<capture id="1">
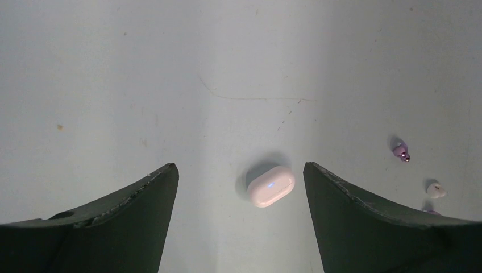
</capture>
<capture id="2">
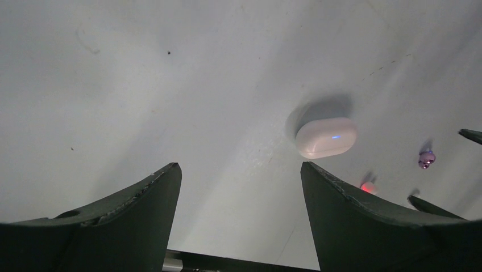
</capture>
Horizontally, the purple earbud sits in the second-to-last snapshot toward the right.
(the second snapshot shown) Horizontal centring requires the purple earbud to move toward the left.
